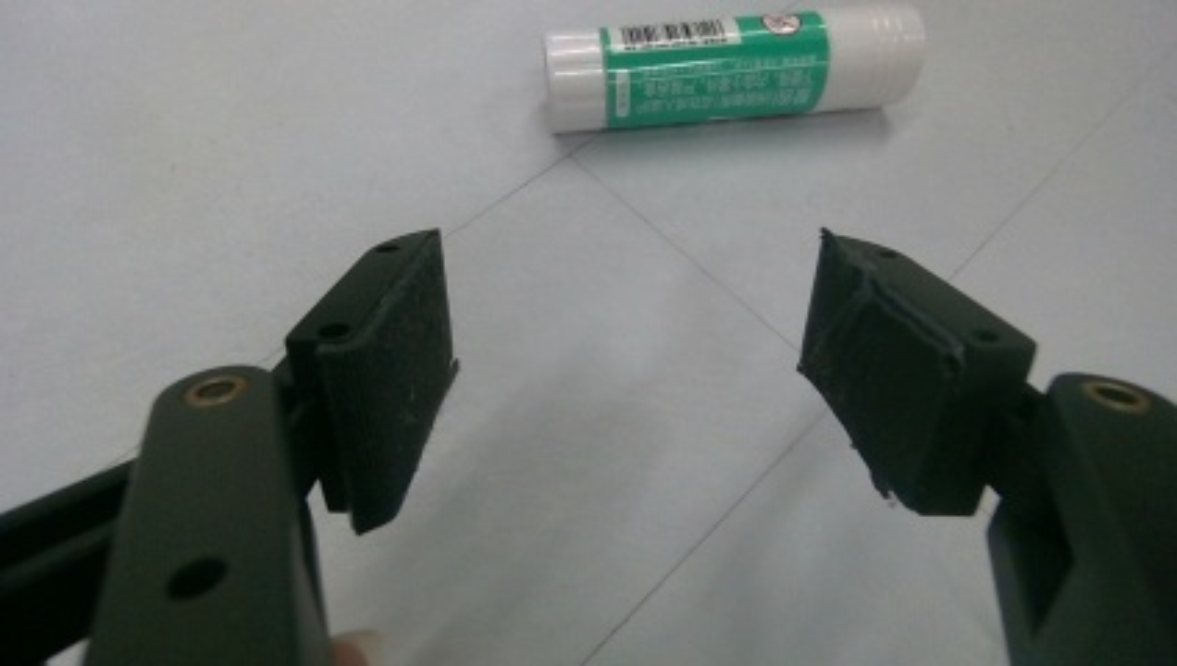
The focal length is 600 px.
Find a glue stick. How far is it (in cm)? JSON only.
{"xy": [831, 59], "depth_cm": 15.0}
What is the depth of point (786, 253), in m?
0.15
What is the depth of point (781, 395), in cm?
13.2
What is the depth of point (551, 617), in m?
0.11
